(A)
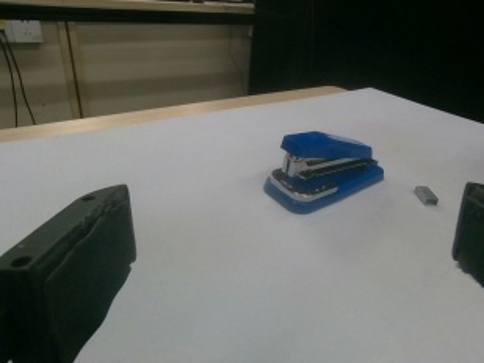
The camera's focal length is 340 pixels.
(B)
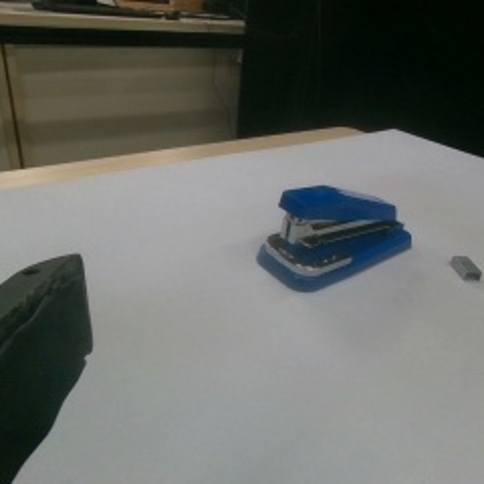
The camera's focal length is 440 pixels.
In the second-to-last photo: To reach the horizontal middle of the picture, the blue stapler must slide left.
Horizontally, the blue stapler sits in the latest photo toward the right.
